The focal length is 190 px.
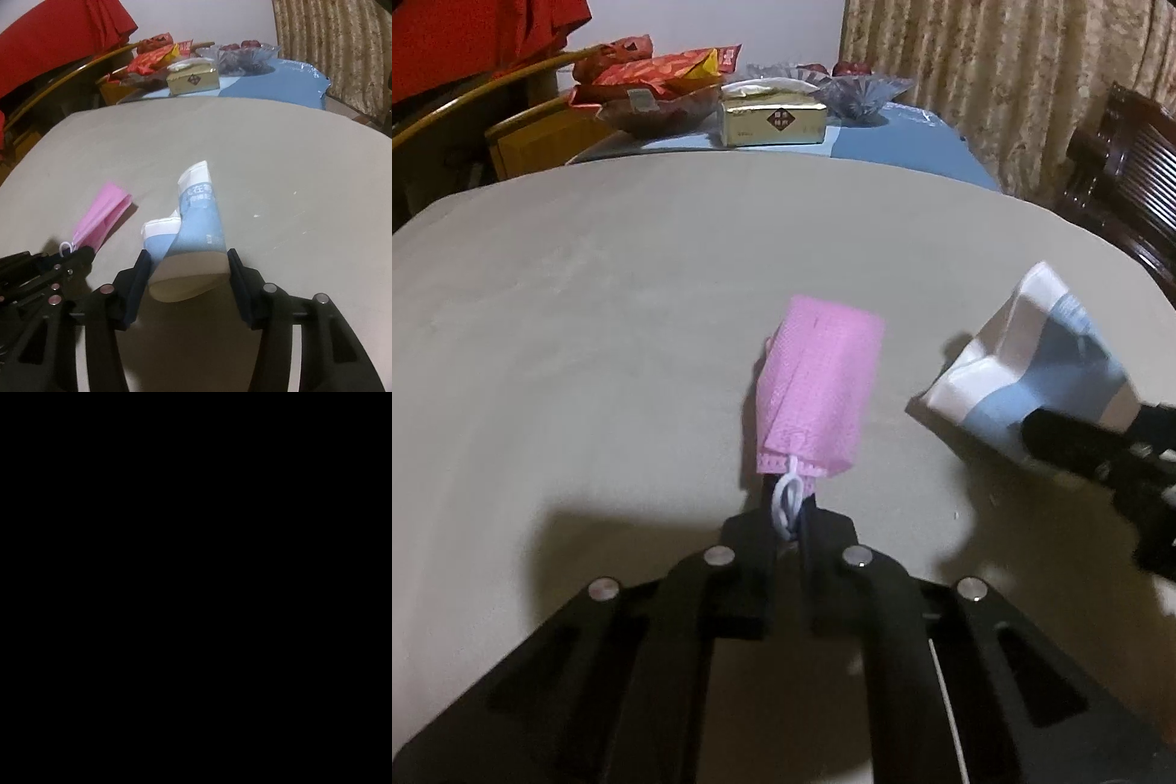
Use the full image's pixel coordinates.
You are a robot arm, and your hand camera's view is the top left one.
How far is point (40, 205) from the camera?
0.251m

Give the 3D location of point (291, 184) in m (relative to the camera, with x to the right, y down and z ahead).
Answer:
(0.096, -0.012, 0.168)

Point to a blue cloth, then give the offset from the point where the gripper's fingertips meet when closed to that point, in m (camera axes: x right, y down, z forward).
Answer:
[284,81], offset (0.236, -0.341, 0.247)

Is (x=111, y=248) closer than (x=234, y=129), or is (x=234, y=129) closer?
(x=111, y=248)

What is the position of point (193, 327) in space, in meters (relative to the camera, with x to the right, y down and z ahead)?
(-0.001, 0.092, 0.107)

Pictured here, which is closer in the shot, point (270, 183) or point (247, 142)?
point (270, 183)

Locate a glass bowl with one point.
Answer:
(236, 54)

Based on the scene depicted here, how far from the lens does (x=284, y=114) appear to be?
0.254 metres

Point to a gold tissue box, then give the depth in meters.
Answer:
[192,79], 0.356 meters

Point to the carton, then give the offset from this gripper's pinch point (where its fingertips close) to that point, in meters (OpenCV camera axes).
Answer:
[197, 223], offset (0.005, -0.025, -0.005)

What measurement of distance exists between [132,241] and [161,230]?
0.047 meters

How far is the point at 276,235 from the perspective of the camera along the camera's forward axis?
13.9 cm

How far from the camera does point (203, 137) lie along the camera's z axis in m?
0.251

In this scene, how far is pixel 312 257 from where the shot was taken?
4.69 inches

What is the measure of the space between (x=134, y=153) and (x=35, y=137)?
43.34 inches

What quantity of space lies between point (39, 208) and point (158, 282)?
31.1 centimetres

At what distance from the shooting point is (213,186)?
188 millimetres

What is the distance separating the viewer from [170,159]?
0.232 meters

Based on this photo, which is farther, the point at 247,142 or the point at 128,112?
the point at 128,112

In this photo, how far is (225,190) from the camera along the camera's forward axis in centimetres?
18.1

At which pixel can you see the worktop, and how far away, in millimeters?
[308, 181], 166 millimeters

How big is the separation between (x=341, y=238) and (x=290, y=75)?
0.514 m
